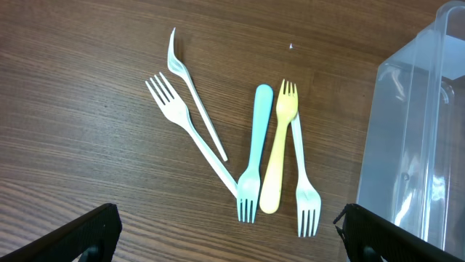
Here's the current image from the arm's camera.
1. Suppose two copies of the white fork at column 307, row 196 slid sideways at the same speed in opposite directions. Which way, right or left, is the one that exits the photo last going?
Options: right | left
left
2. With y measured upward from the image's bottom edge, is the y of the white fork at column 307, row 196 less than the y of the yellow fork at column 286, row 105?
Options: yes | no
yes
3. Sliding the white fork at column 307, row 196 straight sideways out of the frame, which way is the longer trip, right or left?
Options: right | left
left
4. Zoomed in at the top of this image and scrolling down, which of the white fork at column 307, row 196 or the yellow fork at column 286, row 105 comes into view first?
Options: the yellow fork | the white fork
the yellow fork
